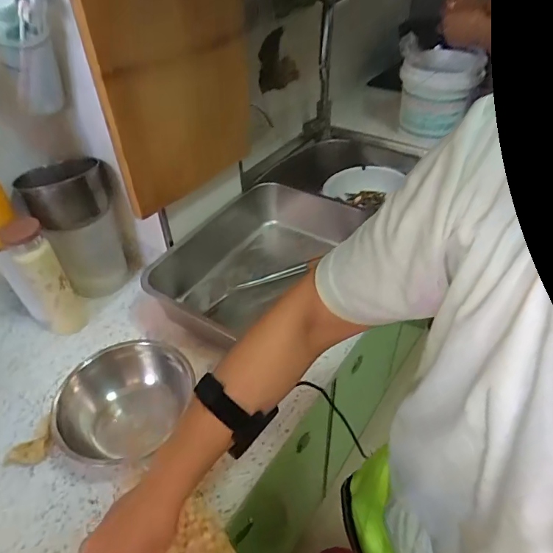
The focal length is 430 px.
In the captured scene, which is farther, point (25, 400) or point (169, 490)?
point (25, 400)

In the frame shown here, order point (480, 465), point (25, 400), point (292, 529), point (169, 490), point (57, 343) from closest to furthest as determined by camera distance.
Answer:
point (480, 465) < point (169, 490) < point (25, 400) < point (57, 343) < point (292, 529)

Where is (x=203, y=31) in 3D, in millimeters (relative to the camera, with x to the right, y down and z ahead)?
(-98, -326, 574)

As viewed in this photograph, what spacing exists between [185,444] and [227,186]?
566 mm

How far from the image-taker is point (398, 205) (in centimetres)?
31.9

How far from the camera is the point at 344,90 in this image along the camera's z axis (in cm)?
120.8

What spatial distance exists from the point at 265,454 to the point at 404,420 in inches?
12.12

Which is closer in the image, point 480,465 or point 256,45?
point 480,465

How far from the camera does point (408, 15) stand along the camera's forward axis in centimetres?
124.9

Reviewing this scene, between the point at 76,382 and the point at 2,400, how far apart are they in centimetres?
18.0

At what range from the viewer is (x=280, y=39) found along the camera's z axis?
972 millimetres

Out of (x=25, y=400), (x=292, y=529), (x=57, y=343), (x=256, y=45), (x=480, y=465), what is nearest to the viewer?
(x=480, y=465)

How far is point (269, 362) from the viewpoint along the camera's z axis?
409mm

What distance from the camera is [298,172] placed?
1.290 m

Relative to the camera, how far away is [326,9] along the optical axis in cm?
95.5

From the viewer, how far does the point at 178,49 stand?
560 millimetres

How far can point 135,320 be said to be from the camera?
788mm

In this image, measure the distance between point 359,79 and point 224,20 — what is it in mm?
743

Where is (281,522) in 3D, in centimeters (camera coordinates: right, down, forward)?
(1.3, 65.8, 115.2)

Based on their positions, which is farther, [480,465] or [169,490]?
[169,490]

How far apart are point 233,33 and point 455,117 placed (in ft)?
2.366

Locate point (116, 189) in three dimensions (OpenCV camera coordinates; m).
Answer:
(-0.280, -0.153, 0.753)

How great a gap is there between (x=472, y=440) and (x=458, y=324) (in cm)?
7.5
